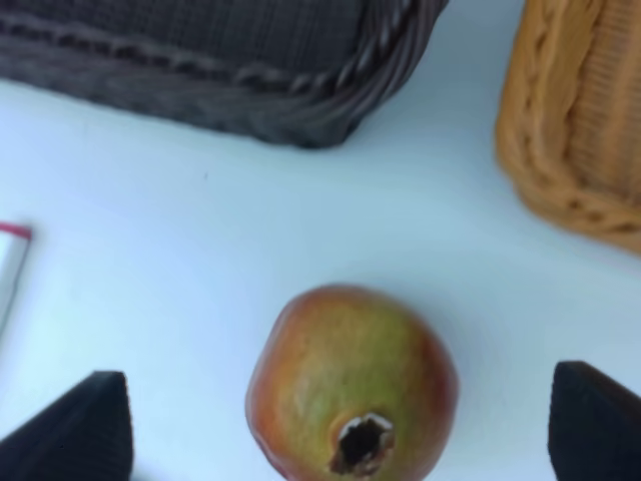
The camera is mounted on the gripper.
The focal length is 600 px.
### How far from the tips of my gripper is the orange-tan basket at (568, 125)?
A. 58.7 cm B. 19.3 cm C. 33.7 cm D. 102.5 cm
B.

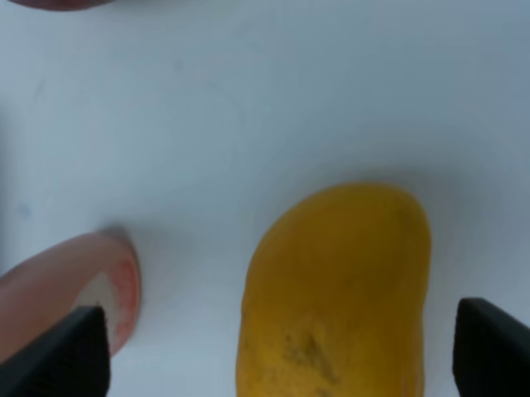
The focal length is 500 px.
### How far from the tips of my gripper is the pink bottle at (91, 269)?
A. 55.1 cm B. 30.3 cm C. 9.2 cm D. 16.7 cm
C.

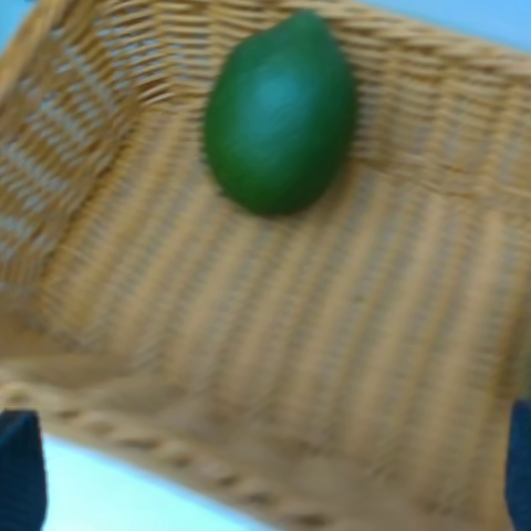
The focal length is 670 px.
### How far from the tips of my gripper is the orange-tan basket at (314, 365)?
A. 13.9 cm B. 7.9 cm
A.

